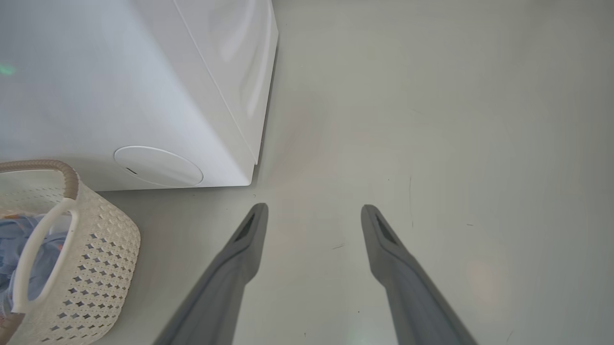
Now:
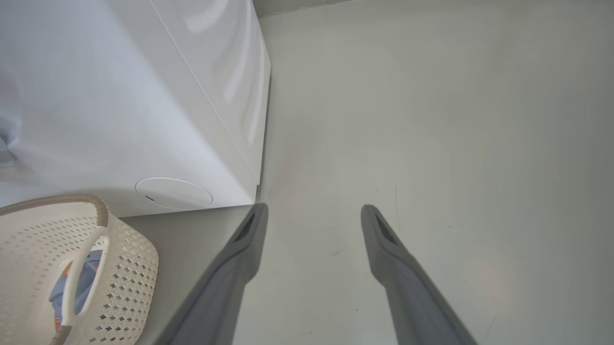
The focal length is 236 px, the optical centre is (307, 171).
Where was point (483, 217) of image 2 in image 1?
[508, 218]
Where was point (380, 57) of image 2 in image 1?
[399, 35]
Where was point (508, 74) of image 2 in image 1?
[539, 64]
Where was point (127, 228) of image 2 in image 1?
[103, 203]
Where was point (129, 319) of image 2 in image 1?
[101, 305]
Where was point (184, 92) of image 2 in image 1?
[170, 36]
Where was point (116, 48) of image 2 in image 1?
out of view
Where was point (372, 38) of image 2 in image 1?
[392, 14]
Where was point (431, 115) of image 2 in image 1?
[454, 101]
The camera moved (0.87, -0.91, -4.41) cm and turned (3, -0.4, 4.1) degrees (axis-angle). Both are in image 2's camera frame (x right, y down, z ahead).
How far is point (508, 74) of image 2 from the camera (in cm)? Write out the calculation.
Match in image 1: (539, 64)
Lens distortion: too large to triangulate
Depth by eye ≈ 46.0 cm
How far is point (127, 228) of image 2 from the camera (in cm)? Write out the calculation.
Match in image 1: (103, 203)
Lens distortion: too large to triangulate
Depth by eye ≈ 32.4 cm
